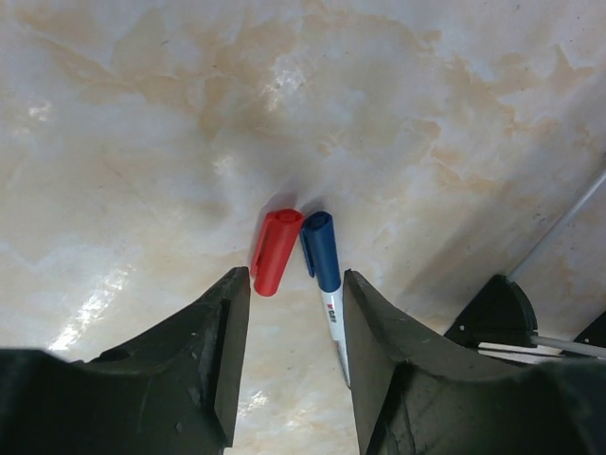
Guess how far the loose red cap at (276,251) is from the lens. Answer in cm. 16.6 cm
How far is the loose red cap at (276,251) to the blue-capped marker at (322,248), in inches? 0.8 in
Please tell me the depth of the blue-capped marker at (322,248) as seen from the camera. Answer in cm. 17.2 cm
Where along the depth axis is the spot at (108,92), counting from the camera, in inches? 4.7 in
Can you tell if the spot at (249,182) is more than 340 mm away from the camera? nope
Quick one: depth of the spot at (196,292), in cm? 18.0 cm
